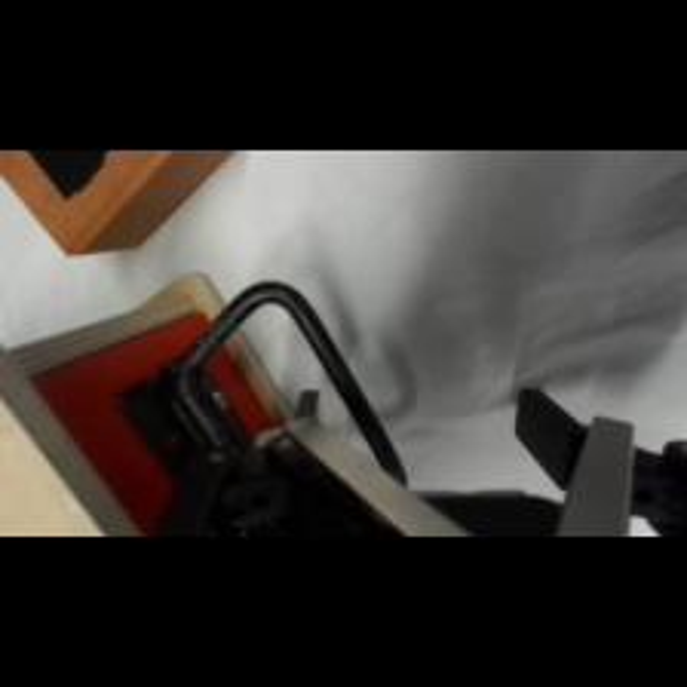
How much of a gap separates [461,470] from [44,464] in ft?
0.561

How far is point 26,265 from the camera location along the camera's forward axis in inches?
8.19

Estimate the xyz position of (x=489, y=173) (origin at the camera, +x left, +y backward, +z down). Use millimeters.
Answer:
(-57, -146, -69)

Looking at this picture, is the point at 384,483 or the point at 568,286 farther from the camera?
the point at 568,286

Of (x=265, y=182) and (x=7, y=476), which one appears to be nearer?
(x=7, y=476)

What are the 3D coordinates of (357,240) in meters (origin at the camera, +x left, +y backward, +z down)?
(-0.005, -0.165, -0.048)

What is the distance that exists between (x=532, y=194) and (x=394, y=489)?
12.8 centimetres

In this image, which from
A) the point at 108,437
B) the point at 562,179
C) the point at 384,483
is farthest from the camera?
the point at 562,179

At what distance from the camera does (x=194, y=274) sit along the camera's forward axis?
0.599ft

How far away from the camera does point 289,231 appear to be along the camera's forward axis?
6.71 inches

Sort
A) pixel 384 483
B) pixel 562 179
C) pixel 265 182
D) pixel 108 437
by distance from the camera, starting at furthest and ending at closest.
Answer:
1. pixel 265 182
2. pixel 562 179
3. pixel 108 437
4. pixel 384 483

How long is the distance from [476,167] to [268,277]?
10.2 centimetres

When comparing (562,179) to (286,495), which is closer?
(286,495)

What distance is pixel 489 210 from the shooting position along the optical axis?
150 millimetres

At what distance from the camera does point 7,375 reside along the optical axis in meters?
0.094

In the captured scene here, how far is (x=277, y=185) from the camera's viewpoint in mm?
165

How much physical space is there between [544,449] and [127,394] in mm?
144

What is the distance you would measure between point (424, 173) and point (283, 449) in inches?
4.76

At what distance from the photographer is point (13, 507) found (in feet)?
0.330

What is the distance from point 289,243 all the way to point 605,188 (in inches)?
5.06

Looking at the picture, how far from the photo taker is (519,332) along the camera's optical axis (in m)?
0.163

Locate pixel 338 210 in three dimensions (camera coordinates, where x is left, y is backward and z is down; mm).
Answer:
(3, -163, -61)

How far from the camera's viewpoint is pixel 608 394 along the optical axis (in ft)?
0.536
